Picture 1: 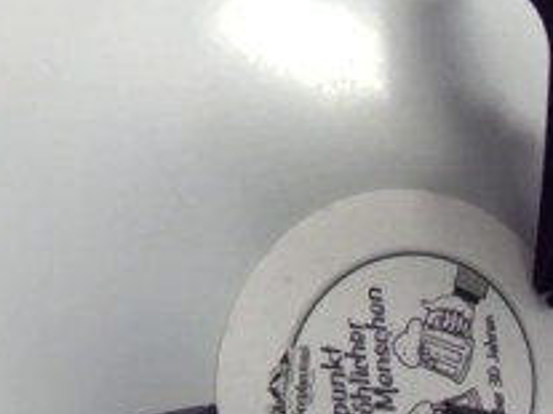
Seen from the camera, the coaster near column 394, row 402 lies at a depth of 14.3 centimeters.
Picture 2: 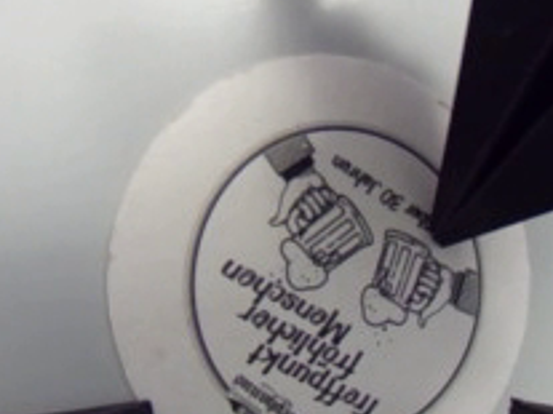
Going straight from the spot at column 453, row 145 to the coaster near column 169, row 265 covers 6.0 centimeters.
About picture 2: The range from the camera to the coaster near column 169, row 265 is 12.0 centimeters.
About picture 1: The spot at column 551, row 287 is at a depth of 14.9 centimeters.
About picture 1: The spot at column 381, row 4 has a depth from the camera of 17.2 centimeters.
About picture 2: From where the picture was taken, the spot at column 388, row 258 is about 13.4 centimeters away.
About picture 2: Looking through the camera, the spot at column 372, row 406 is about 12.9 centimeters away.
